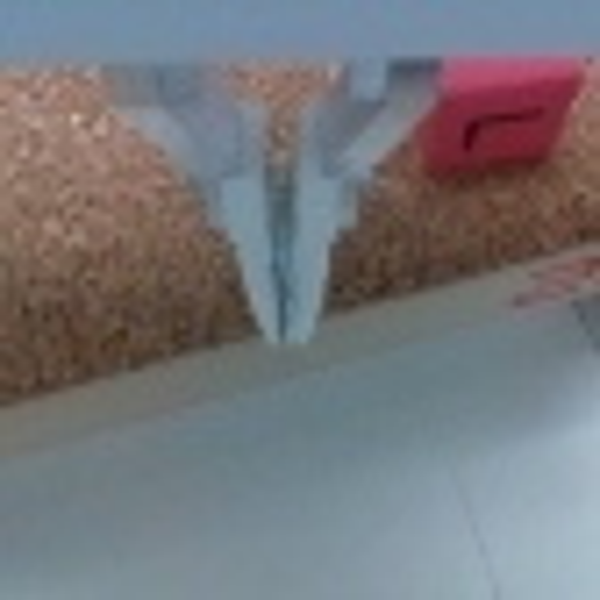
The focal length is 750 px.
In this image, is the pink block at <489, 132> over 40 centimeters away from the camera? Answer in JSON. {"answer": false}
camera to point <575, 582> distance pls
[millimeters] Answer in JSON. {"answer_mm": 265}
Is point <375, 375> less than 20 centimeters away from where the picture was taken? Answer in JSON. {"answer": false}
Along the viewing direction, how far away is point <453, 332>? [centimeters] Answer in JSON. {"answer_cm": 23.2}
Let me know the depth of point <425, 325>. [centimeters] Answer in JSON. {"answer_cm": 22.3}
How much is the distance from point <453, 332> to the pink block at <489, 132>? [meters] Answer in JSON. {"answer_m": 0.063}
